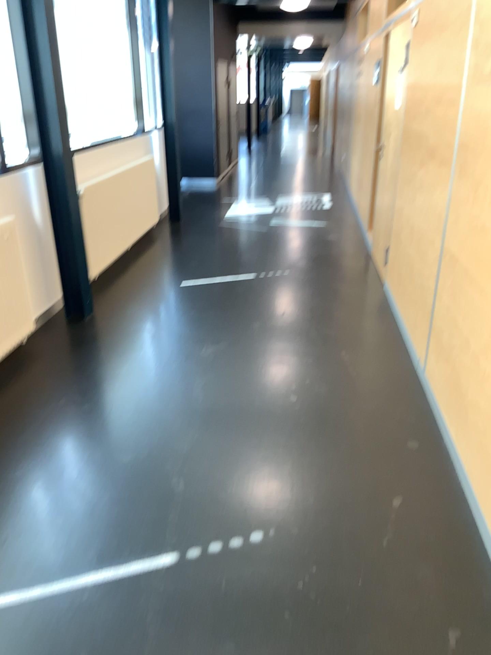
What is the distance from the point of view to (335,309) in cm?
416

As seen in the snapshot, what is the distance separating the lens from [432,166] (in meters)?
2.95

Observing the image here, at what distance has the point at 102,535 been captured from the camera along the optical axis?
2.06 meters

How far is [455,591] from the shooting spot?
1.83m

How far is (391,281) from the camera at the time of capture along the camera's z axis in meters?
4.16

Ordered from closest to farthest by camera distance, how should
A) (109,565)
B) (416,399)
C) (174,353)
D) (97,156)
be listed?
(109,565)
(416,399)
(174,353)
(97,156)

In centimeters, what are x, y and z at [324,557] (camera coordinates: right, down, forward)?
(29, 85, 195)

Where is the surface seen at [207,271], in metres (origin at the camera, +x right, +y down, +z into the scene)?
(-0.34, -0.45, 4.99)

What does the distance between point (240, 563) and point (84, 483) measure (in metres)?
0.79

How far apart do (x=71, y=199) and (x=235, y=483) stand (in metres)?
2.51

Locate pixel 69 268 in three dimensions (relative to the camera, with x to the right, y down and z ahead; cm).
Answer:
(-128, -38, 399)

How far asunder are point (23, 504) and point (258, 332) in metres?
1.96

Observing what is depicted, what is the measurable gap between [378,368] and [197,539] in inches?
66.4

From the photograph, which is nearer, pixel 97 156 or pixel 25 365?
pixel 25 365

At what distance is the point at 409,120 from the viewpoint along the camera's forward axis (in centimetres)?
369

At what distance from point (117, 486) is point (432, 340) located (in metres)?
1.69

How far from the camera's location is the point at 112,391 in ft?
9.99

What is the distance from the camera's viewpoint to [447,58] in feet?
9.05

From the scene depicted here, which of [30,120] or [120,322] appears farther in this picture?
[120,322]

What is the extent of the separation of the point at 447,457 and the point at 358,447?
15.6 inches

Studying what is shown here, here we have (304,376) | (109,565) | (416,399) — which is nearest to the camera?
(109,565)

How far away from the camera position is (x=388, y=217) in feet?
14.3

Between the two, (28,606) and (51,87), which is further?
(51,87)
